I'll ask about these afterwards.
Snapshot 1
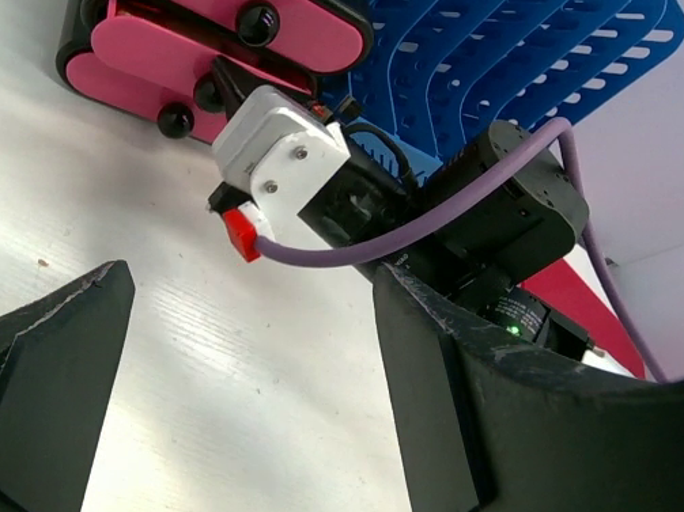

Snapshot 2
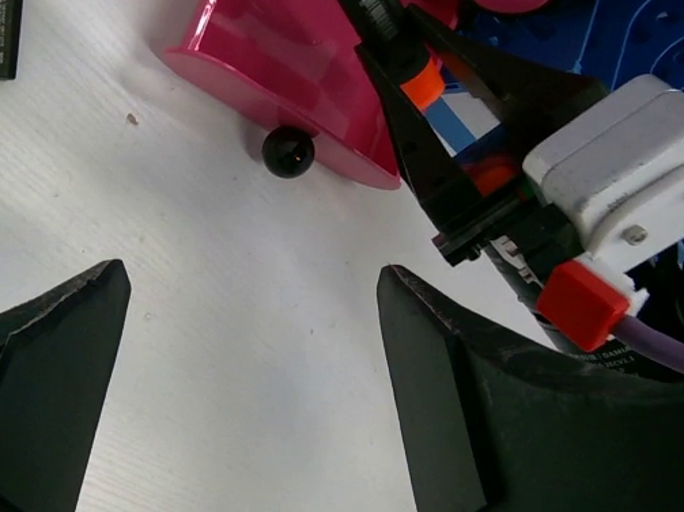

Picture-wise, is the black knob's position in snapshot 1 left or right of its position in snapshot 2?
Left
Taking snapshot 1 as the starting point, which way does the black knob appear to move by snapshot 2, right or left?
Right
